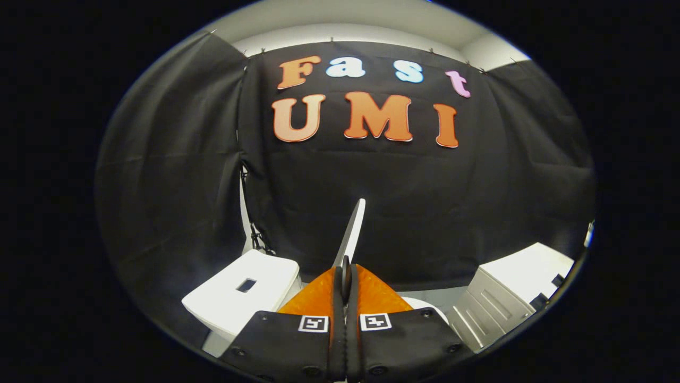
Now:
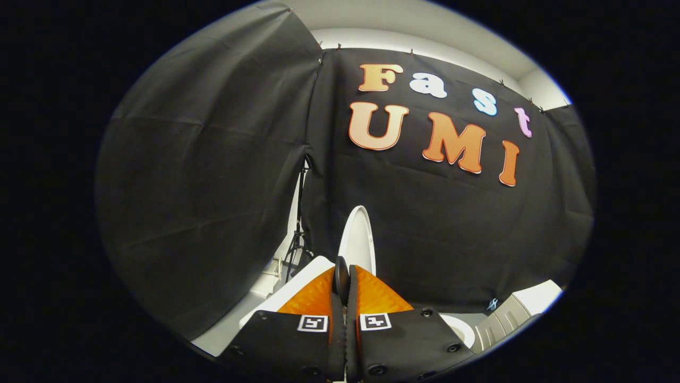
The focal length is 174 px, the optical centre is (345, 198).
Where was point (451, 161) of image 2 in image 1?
[376, 135]
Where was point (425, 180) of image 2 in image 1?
[354, 159]
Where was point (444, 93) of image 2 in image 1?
[362, 72]
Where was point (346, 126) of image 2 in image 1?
[271, 125]
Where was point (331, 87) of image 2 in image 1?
[253, 91]
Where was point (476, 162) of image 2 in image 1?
[405, 130]
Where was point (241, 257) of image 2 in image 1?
[207, 266]
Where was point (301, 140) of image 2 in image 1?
[234, 148]
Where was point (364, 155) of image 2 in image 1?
[292, 148]
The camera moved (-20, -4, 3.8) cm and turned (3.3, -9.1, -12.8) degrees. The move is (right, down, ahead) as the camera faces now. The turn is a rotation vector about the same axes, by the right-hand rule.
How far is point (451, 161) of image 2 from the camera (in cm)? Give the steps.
Match in image 1: (376, 135)
Lens distortion: too large to triangulate
Depth ≈ 81.8 cm
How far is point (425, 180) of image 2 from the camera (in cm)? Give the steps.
Match in image 1: (354, 159)
Lens distortion: too large to triangulate
Depth ≈ 87.9 cm
